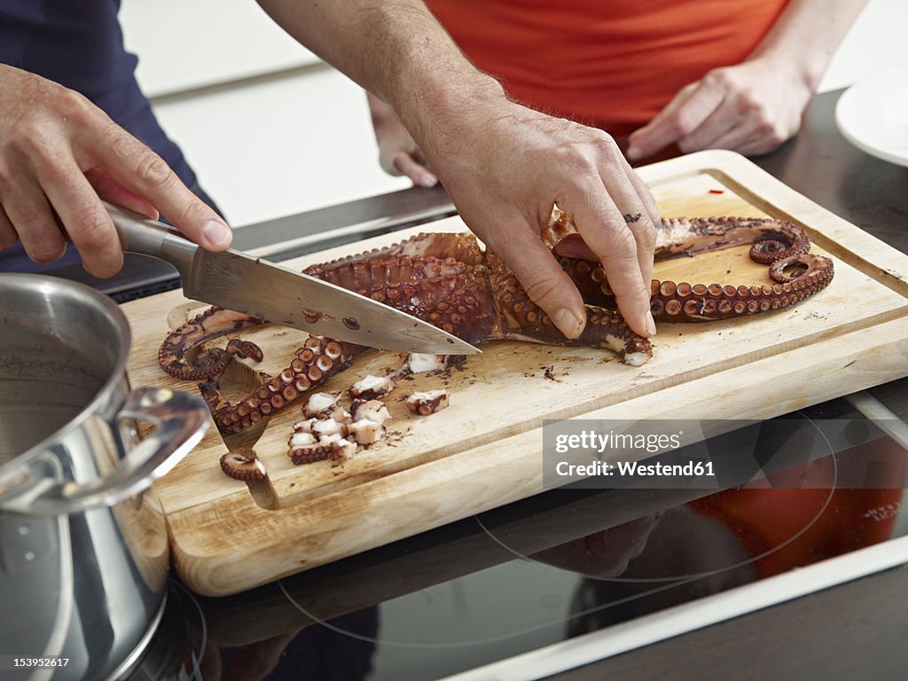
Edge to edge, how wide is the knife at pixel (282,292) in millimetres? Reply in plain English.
The knife at pixel (282,292) is roughly 40 mm across.
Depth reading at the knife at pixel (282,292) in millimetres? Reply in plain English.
The scene depth at the knife at pixel (282,292) is 1051 mm.
